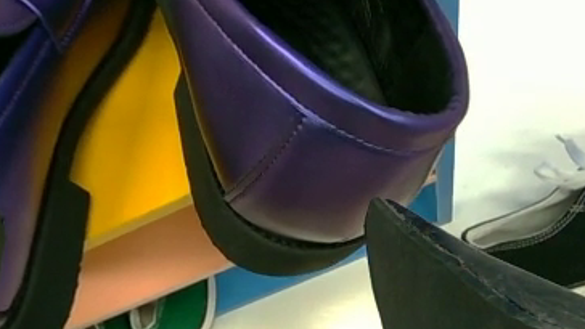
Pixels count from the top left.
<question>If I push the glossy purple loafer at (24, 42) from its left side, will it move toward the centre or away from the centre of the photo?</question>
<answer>toward the centre</answer>
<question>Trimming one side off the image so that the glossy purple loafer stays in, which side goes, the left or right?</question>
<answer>right</answer>
